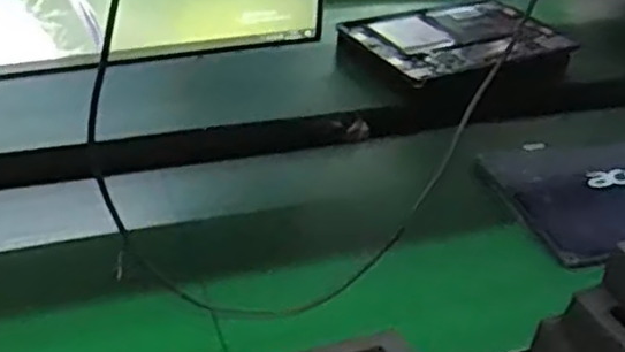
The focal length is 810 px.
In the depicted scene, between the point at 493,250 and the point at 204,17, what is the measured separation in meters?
0.31

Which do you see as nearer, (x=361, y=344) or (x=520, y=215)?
(x=361, y=344)

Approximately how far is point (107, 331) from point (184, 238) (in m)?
0.11

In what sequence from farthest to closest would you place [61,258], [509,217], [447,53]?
[447,53] > [509,217] > [61,258]

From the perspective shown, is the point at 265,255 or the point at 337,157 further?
the point at 337,157

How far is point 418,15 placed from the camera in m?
1.00

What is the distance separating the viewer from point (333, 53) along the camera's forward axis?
3.100ft

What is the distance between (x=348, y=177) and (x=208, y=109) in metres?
0.20

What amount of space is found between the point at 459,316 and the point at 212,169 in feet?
0.89

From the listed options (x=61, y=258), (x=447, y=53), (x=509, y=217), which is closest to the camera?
(x=61, y=258)

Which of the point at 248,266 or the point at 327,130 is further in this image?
the point at 327,130

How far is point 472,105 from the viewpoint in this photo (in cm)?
82.5

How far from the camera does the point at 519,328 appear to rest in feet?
1.92

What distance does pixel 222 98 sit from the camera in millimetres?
875

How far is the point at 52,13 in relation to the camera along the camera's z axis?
63.5 centimetres

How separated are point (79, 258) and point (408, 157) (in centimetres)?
31.5

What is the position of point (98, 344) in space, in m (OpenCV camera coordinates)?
(-0.150, 0.118, 0.566)

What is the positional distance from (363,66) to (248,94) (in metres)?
0.14

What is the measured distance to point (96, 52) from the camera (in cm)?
66.7

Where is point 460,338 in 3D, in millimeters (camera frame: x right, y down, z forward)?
(108, 119, 587)

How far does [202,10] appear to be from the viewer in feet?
2.19

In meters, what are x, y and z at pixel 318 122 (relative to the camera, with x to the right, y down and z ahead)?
(0.006, -0.053, 0.798)

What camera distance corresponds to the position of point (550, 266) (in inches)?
25.07
